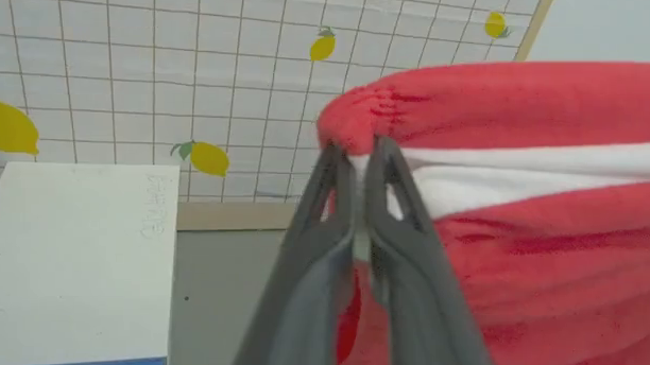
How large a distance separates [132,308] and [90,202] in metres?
0.172

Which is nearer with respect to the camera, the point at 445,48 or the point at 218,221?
the point at 445,48

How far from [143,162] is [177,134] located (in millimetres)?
69

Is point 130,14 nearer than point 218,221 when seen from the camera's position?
Yes

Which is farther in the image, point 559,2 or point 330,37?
point 559,2

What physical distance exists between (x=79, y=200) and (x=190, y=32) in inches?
10.30

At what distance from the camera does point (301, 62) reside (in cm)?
66.4

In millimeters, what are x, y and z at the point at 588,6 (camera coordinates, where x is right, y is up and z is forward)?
(385, 257, 718)

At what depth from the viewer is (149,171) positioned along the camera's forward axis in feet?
2.406

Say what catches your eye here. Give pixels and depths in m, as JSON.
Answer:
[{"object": "white box", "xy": [56, 276], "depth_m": 0.593}, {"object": "tiled wall panel", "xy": [89, 19], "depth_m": 0.573}]

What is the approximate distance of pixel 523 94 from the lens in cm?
12.8

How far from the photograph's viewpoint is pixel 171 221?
2.219ft

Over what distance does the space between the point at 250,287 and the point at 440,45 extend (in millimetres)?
448

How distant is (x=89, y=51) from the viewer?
60.1 cm

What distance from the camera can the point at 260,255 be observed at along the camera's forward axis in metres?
0.846

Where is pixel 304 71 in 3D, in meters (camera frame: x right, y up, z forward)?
(-0.028, 0.148, 0.675)

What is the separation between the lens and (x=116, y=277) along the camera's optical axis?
605 millimetres

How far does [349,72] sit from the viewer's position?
2.254ft
